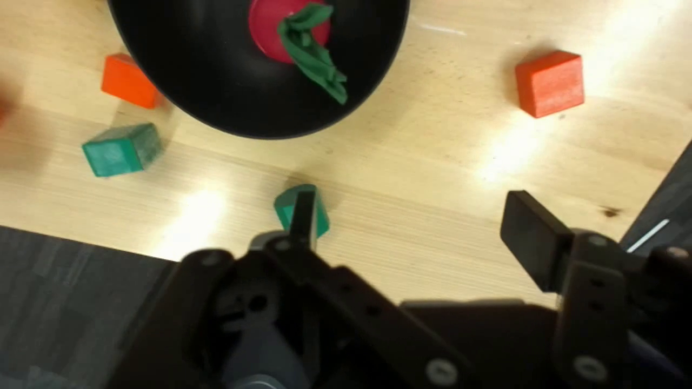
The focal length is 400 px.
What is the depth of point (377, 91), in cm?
31.4
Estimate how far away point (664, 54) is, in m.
0.31
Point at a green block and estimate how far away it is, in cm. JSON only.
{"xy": [121, 152], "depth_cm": 29.0}
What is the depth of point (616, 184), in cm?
35.8
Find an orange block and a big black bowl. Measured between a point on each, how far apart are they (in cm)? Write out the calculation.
Orange block: at (549, 76), depth ≈ 28.6 cm
Big black bowl: at (248, 93), depth ≈ 29.1 cm
Gap in the image plane ≈ 21.8 cm
Depth gap = 29.1 - 28.6 = 0.5 cm
Total distance = √(gap in the image plane² + depth gap²) = √(21.8² + 0.5²) = 21.8 cm
